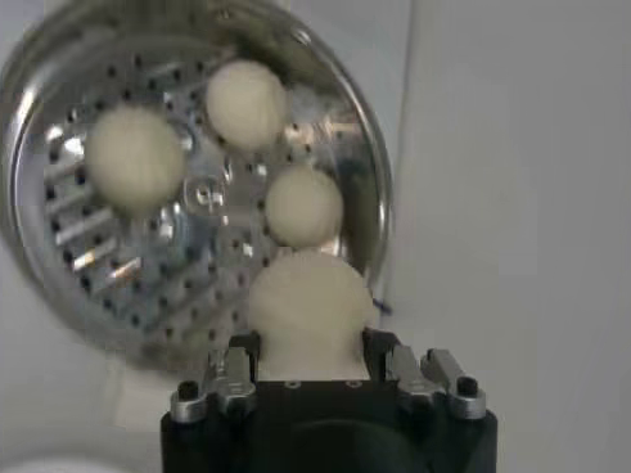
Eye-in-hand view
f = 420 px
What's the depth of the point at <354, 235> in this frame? Approximately 384 mm.
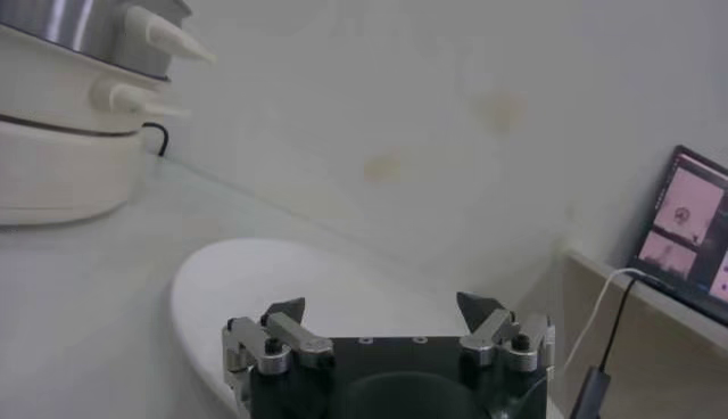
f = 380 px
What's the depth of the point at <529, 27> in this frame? Approximately 657 mm.
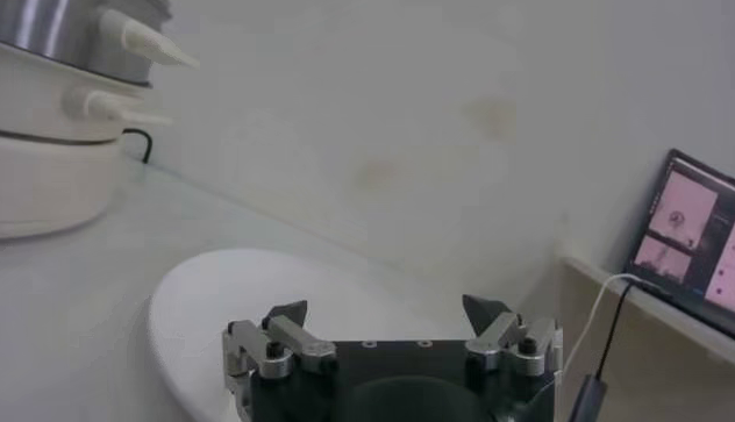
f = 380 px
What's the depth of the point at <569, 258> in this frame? Approximately 705 mm.
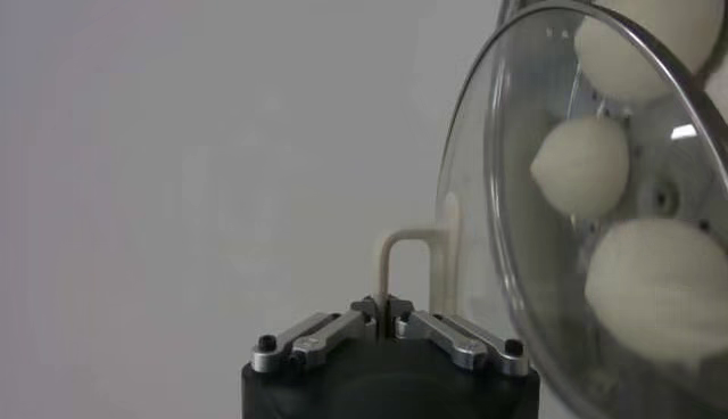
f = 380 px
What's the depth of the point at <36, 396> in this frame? Approximately 529 mm.
